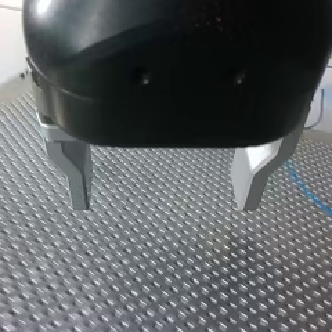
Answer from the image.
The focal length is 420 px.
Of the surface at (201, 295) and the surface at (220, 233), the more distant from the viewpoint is the surface at (220, 233).
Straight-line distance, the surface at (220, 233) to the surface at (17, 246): 24.9 centimeters.
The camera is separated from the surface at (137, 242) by 49.2 centimeters.
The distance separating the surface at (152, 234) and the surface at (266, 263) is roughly 13.8 centimeters.
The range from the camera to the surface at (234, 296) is 44.6 centimeters.
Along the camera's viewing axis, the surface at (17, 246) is 45.3 centimeters out.
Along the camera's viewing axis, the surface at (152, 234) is 51.2 centimeters out.
